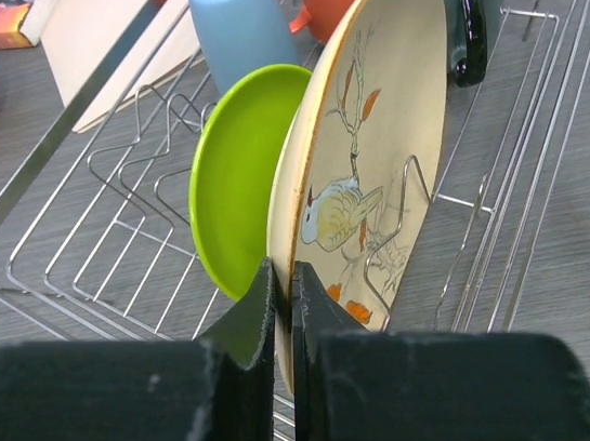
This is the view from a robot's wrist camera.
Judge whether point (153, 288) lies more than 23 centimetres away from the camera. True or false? True
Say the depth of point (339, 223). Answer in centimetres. Around 19.6 centimetres
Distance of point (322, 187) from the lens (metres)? Around 0.177 metres
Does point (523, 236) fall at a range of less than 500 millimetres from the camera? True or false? True
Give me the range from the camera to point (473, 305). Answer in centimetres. Around 28.4 centimetres
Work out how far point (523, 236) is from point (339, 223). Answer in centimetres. Around 17.6 centimetres
